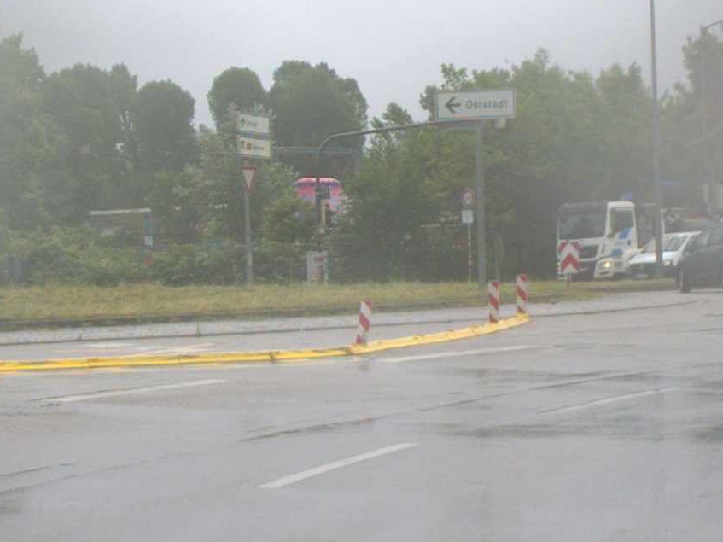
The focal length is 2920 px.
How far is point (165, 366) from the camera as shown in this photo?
2804 centimetres

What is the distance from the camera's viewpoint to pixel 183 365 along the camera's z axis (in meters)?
28.0

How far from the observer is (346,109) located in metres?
45.8

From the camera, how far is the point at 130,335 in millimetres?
33137

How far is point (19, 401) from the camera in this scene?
23.1 meters

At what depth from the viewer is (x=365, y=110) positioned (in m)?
45.7
